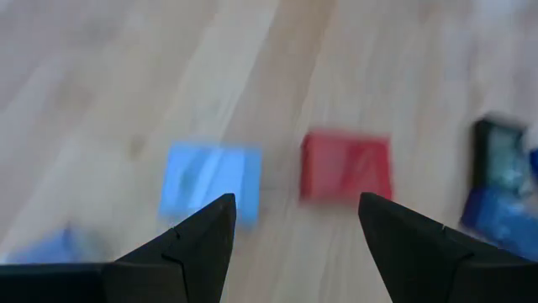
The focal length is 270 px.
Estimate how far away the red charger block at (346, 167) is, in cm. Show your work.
Physical size ~ 4.5 cm
Edge pixels: (345, 201), (349, 133)
Size in pixels = sqrt((349 - 345)**2 + (201 - 133)**2) = 68 px
Depth = focal length * physical size / size in pixels = 270 * 4.5 / 68 = 17.9 cm
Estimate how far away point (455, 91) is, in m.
0.240
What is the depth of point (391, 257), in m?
0.083
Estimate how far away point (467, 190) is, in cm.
20.9
